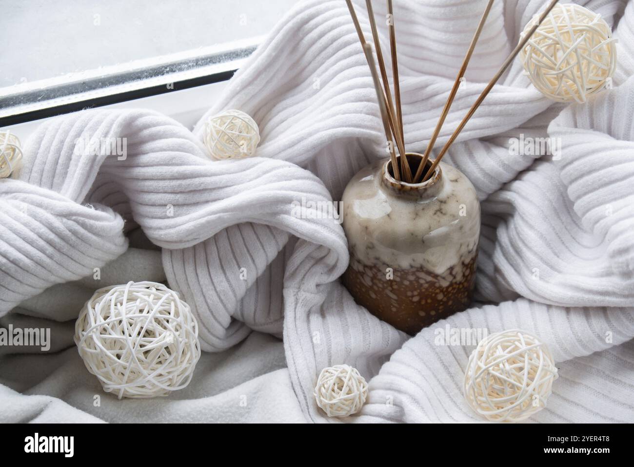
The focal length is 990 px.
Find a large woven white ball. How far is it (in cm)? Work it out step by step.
Location: (138, 340)
Edges: (81, 312), (194, 367)
Size in the image = √((194 - 81)² + (367 - 312)²) = 126 px
Physical size ≈ 7.1 cm
Depth = focal length × physical size / size in the image = 990 × 7.1 / 126 = 55.8 cm
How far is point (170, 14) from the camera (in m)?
0.72
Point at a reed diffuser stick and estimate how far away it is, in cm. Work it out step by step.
Location: (381, 106)
Edges: (367, 42), (399, 181)
Size in the image = √((399 - 367)² + (181 - 42)²) = 143 px
Physical size ≈ 7.3 cm
Depth = focal length × physical size / size in the image = 990 × 7.3 / 143 = 50.5 cm
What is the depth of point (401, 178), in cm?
58.1
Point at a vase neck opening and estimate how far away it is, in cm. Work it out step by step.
Location: (411, 187)
Edges: (381, 175), (441, 180)
Size in the image = √((441 - 381)² + (180 - 175)²) = 60 px
Physical size ≈ 3.5 cm
Depth = focal length × physical size / size in the image = 990 × 3.5 / 60 = 57.8 cm
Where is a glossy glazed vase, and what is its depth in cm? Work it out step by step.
Location: (411, 243)
Edges: (407, 153), (418, 331)
Size in the image = √((418 - 407)² + (331 - 153)²) = 178 px
Physical size ≈ 10.6 cm
Depth = focal length × physical size / size in the image = 990 × 10.6 / 178 = 59.0 cm
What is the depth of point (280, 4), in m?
0.74
